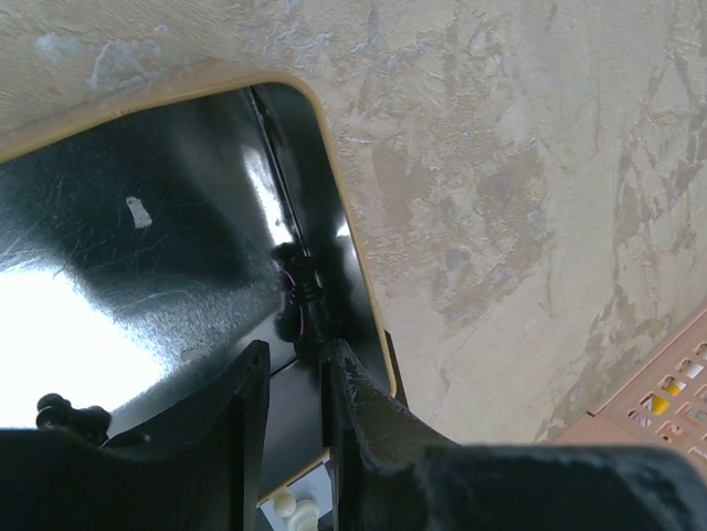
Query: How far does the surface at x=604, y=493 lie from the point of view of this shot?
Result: I'd estimate 3.2 cm.
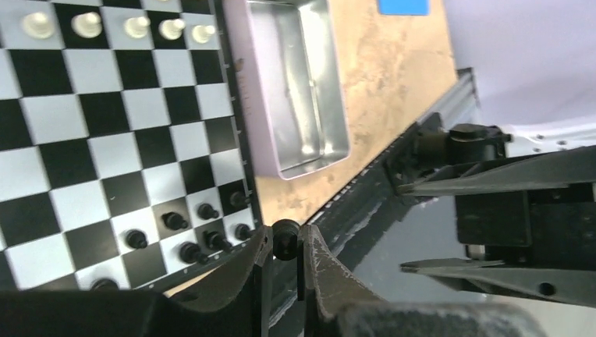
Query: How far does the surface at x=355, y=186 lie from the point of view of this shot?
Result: I'd estimate 48.7 cm.
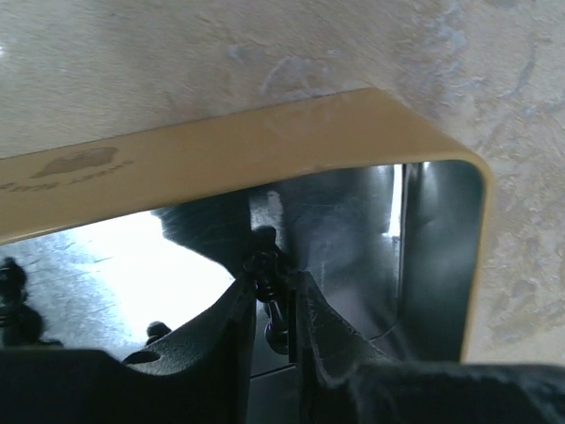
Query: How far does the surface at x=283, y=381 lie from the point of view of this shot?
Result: I'd estimate 17.4 cm.
